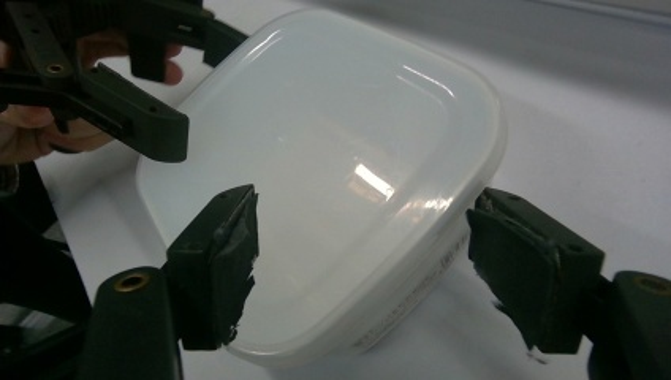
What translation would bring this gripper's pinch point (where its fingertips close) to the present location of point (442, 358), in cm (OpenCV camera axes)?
(3.3, 5.9, 2.0)

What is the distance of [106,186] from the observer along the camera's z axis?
25.7 cm

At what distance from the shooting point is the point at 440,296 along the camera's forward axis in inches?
5.61

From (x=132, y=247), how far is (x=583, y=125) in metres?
0.258

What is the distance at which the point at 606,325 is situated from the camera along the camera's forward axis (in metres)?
0.062

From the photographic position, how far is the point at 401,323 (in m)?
0.143

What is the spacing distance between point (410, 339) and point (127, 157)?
0.243m

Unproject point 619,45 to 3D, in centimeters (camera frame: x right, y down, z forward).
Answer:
(13.5, -6.9, 16.2)

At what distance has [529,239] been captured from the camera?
0.072 m

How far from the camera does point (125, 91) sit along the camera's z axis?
123 mm

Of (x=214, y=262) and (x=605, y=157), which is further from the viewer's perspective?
(x=605, y=157)

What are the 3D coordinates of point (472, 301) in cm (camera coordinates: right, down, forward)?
(5.5, 4.5, 13.8)

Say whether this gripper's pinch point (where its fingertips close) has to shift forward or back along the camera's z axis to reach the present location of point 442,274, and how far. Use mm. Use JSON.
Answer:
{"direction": "forward", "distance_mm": 32}

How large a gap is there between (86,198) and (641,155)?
33.7cm

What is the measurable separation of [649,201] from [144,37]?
0.797ft

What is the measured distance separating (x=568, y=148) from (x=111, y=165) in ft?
0.986

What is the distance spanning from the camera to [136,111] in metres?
0.121

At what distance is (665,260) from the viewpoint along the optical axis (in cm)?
12.1

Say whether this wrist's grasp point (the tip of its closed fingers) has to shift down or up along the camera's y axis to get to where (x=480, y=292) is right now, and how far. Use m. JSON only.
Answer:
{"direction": "down", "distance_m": 0.035}

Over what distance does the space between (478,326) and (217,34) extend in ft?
0.598

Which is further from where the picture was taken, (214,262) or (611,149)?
(611,149)

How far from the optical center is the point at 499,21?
195 millimetres

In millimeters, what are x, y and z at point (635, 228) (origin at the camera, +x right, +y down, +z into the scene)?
(113, 15, 129)

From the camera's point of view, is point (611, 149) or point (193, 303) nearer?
point (193, 303)

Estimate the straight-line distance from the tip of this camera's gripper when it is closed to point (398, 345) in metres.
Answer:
0.066

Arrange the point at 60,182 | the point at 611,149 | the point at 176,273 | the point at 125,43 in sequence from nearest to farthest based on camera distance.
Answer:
the point at 176,273 < the point at 611,149 < the point at 125,43 < the point at 60,182

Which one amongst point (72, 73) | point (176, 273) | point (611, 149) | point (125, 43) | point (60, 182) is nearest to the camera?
point (176, 273)
